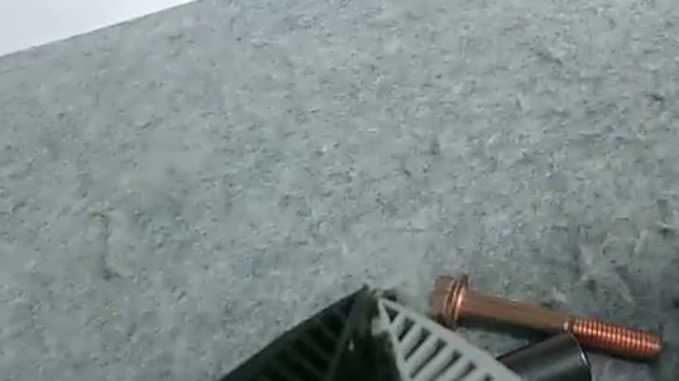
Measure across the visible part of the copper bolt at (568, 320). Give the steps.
True size ≈ 7.2 cm
Endpoints: (433, 297), (659, 336)
Apparent size = √((659 − 433)² + (336 − 297)²) = 229 px
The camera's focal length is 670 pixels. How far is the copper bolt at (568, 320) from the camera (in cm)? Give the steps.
Depth = focal length × true size ÷ apparent size = 670 × 7.2 ÷ 229 = 21.1 cm
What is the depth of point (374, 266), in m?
0.255
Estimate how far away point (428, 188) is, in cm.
27.9
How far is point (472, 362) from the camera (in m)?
0.106
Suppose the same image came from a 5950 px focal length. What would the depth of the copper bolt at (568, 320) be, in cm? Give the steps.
Depth = focal length × true size ÷ apparent size = 5950 × 7.2 ÷ 229 = 187.1 cm
